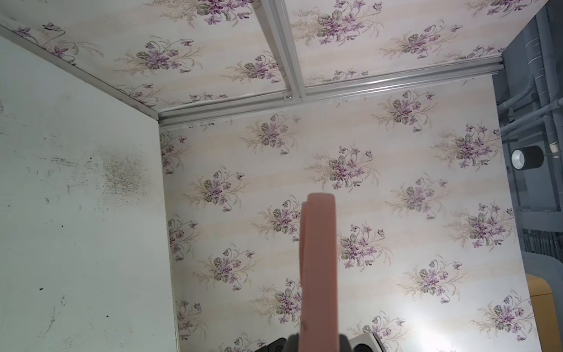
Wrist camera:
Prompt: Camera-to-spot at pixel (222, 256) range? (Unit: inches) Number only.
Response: 32

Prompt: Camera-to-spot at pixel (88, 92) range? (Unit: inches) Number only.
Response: 23

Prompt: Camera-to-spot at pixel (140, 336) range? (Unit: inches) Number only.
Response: 23

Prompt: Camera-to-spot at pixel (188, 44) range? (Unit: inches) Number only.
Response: 23

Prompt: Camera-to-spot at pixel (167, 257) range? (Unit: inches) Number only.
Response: 29

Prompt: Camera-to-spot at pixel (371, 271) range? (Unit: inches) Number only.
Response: 29

